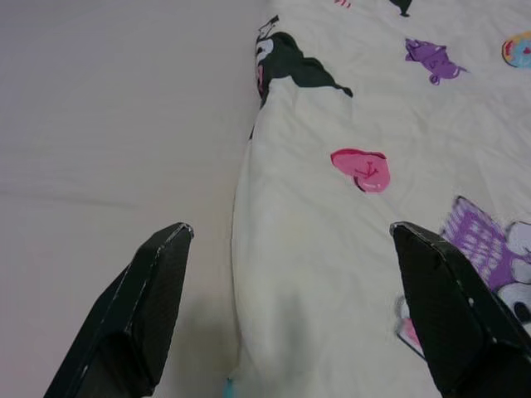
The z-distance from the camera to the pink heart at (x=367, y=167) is 382 mm.
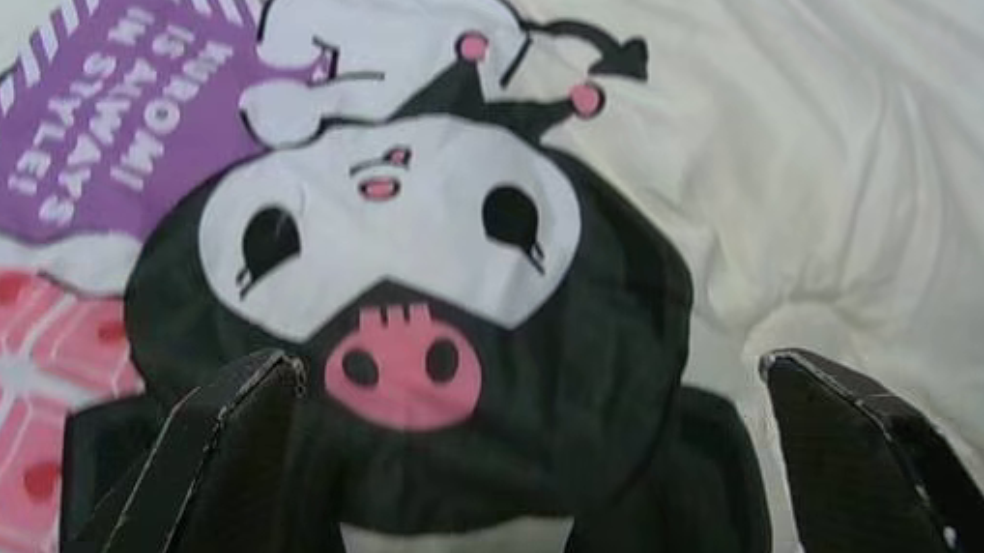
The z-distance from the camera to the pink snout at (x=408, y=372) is 197 mm.
